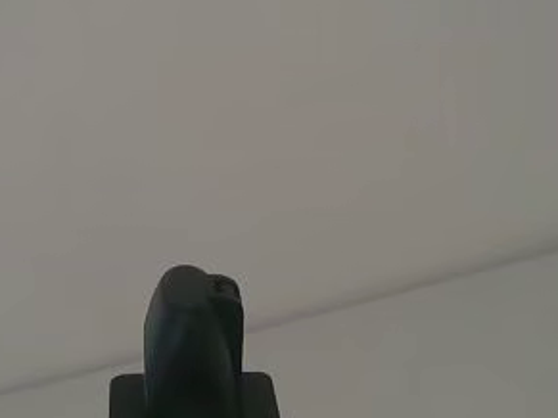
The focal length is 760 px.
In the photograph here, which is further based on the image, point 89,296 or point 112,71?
point 89,296

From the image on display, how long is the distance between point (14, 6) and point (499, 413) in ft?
1.40

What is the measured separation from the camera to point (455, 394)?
1.682 ft

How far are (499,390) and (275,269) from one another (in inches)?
7.94

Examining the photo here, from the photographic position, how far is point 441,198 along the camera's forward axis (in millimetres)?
580

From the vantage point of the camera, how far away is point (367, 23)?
0.51 meters

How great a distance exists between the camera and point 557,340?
0.52 meters

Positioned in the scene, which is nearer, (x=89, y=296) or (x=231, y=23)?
(x=231, y=23)

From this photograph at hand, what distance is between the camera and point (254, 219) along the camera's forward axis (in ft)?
1.98

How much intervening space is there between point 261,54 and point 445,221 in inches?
7.40

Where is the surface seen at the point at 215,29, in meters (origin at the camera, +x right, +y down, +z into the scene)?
(-0.044, -0.123, 0.522)

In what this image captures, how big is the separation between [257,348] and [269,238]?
9.8 centimetres

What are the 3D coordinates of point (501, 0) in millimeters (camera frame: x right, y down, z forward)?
(136, -129, 501)

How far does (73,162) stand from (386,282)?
0.881 ft

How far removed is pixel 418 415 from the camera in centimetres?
50.8

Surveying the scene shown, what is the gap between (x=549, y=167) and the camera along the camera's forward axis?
55.9 cm

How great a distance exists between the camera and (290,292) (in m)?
0.64

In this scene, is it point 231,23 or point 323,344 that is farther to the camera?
point 323,344

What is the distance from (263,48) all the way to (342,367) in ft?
0.79

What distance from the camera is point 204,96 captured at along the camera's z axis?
1.800 feet

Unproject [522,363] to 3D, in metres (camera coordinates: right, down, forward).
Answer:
(0.155, 0.100, 0.509)
